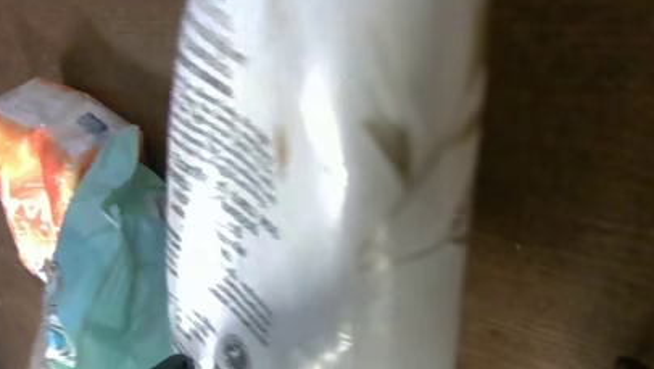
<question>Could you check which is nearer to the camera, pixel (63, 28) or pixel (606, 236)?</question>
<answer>pixel (606, 236)</answer>
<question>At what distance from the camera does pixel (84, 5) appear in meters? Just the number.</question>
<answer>0.168</answer>
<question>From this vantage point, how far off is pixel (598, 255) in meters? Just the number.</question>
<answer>0.089</answer>
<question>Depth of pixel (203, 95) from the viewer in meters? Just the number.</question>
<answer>0.090</answer>
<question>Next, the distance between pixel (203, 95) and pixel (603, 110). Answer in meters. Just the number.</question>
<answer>0.065</answer>
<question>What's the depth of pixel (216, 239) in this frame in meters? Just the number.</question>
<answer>0.094</answer>
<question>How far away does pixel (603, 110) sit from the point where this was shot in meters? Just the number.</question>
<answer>0.079</answer>
